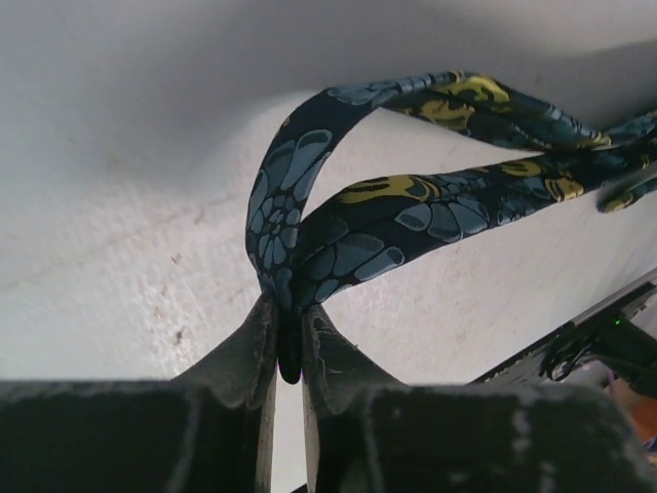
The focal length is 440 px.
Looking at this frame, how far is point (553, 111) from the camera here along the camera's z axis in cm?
18.3

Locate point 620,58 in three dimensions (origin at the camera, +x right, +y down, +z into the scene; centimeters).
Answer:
(16.1, -10.4, 25.4)

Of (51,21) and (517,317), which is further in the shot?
(517,317)

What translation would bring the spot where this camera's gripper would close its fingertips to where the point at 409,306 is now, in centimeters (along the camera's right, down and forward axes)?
(6.5, 2.1, 14.2)

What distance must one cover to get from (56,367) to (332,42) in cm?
15.8

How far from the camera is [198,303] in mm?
185

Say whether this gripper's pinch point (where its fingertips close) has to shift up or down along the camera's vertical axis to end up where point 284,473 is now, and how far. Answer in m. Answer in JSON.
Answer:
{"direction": "down", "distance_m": 0.026}

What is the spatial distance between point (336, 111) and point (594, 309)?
540 mm

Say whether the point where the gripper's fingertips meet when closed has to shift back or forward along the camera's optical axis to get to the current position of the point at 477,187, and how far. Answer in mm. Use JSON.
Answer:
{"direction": "forward", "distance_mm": 35}

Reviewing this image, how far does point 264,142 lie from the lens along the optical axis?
0.157 m

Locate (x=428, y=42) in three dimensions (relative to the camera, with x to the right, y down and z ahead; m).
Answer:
(0.038, -0.078, 0.172)

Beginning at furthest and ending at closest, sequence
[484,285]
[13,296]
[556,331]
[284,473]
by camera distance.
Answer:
[556,331] → [484,285] → [13,296] → [284,473]

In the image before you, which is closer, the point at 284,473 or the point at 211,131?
the point at 284,473

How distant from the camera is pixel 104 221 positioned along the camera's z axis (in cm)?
14.0

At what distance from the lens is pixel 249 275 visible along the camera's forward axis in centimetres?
19.2

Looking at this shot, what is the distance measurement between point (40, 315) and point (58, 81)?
82mm

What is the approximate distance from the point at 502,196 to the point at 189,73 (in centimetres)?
13.2

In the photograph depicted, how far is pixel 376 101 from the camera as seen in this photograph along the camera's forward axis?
0.136 m

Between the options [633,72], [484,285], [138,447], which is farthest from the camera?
[484,285]

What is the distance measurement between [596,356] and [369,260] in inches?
21.94

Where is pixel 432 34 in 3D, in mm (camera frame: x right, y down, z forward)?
(39, -81, 171)

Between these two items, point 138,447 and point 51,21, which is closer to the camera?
point 138,447

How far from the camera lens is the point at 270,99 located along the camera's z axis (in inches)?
5.83

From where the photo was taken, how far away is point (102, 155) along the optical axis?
128 mm

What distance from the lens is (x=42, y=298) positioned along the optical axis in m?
0.143

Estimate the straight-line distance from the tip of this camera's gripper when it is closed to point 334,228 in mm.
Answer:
28

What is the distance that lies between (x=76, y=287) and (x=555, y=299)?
0.438 metres
